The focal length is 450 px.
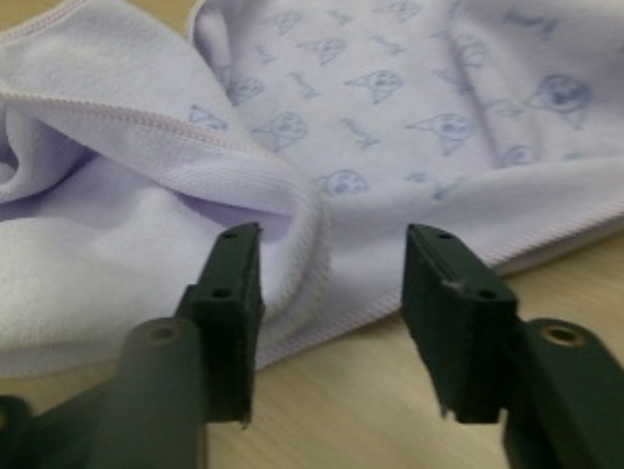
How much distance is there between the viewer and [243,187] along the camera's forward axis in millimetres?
165

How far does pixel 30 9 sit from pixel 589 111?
496 mm

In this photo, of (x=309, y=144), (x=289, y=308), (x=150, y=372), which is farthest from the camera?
(x=309, y=144)

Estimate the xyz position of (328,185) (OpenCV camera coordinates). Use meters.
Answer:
(0.008, -0.024, 0.218)

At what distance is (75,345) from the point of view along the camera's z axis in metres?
0.156

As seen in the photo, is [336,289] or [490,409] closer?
[490,409]

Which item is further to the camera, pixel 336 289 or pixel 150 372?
pixel 336 289

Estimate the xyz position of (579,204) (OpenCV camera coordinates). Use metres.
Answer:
(0.104, -0.012, 0.179)

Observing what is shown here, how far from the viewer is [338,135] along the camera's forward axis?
23.7 cm

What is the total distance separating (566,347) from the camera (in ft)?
0.219

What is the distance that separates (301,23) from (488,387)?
29.0 centimetres

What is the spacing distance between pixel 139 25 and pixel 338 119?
0.355 feet

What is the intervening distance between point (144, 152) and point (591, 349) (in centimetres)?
15.7

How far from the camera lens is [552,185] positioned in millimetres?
179

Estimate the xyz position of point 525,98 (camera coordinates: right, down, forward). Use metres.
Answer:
(0.103, -0.066, 0.222)

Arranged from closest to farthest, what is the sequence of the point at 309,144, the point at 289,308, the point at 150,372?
the point at 150,372 → the point at 289,308 → the point at 309,144

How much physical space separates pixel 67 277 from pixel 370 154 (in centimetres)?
14.5

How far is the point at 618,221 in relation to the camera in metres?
0.178

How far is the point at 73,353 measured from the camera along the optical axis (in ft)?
0.523

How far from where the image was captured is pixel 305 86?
267 millimetres

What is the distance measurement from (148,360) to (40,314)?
10.1 cm

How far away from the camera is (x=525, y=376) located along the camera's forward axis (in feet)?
0.224
